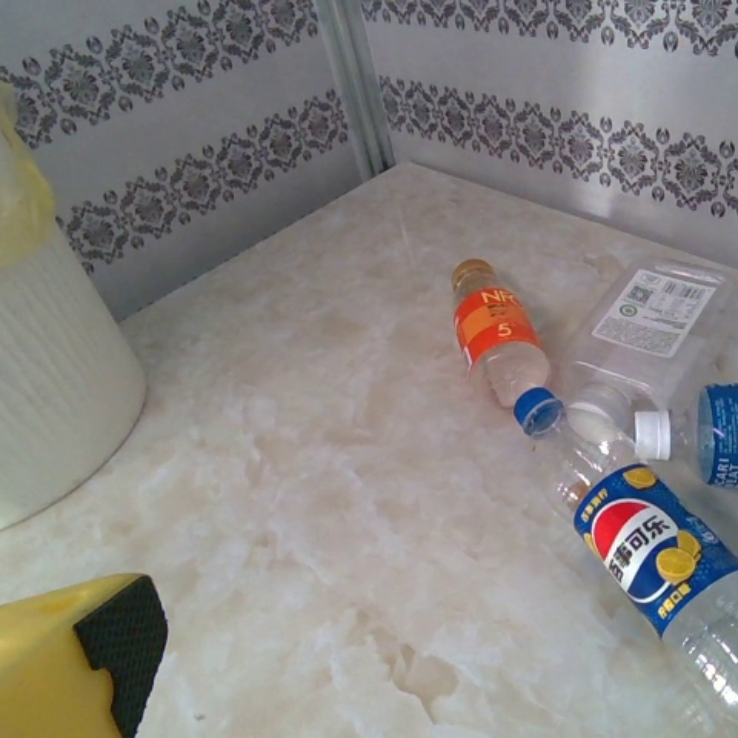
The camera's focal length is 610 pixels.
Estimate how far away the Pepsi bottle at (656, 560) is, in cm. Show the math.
Physical size ≈ 5.3 cm
Endpoints: (621, 588), (703, 524)
Size in the image = √((703 − 621)² + (588 − 524)²) = 104 px
Depth = focal length × physical size ÷ size in the image = 610 × 5.3 ÷ 104 = 31.1 cm
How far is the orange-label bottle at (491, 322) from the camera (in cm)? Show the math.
Physical size ≈ 5.3 cm
Endpoints: (457, 333), (524, 312)
Size in the image = √((524 − 457)² + (333 − 312)²) = 70 px
Depth = focal length × physical size ÷ size in the image = 610 × 5.3 ÷ 70 = 46.2 cm
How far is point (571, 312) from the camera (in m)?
0.532
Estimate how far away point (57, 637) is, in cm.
7.1
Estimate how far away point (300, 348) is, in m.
0.558
